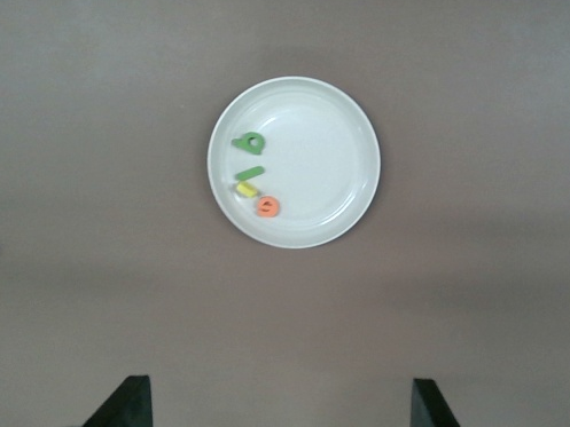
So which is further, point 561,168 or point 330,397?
point 330,397
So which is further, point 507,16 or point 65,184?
point 65,184
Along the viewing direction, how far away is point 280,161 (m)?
0.537 m
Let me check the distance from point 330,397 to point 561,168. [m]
0.423 m
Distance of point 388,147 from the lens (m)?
0.528 m
